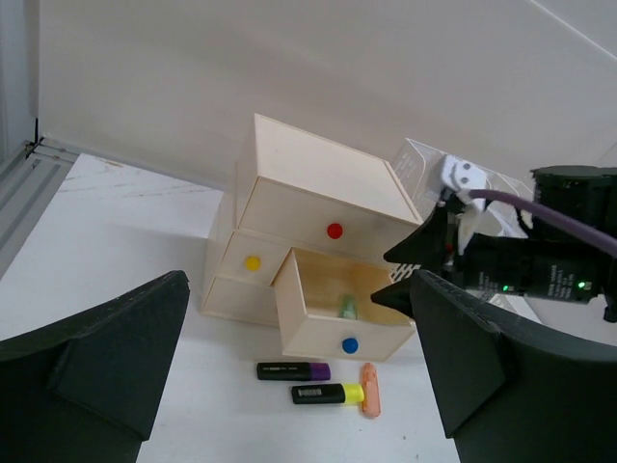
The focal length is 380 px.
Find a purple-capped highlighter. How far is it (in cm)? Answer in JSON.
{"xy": [294, 370], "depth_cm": 50.8}
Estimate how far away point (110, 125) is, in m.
0.693
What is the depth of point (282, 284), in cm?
47.3
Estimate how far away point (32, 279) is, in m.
0.463
